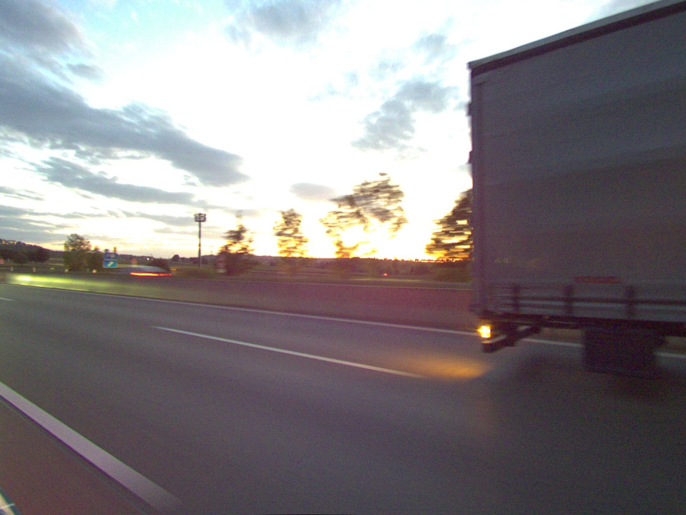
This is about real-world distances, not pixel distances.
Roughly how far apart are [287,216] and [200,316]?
3198 cm

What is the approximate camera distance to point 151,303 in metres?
15.9

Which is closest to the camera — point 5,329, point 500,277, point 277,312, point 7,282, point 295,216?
point 500,277

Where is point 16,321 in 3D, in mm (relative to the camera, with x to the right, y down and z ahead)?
(-8844, 1676, 10941)

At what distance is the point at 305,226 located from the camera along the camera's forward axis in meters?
45.3

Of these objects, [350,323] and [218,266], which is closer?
[350,323]

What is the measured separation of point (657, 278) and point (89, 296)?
21.3 meters

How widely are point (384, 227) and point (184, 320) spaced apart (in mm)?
28859

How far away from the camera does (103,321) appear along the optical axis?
10.8 metres

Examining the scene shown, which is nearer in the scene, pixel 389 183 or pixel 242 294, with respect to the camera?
pixel 242 294

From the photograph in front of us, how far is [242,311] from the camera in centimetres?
1320

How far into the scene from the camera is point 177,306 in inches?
582

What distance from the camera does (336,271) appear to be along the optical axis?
40198 mm

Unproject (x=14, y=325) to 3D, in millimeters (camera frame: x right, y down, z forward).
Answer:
(-8182, 1646, 10064)

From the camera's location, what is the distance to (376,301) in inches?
433

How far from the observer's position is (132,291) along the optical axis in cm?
1886

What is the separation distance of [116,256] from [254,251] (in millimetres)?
35566

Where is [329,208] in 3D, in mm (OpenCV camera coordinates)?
(-1329, -4673, 41969)

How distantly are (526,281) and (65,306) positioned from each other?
613 inches

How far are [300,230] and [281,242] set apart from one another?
8.36 ft

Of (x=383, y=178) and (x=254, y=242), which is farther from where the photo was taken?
(x=254, y=242)

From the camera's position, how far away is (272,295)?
43.8 feet

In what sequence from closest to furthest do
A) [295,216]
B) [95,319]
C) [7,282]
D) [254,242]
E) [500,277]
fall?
[500,277], [95,319], [7,282], [295,216], [254,242]
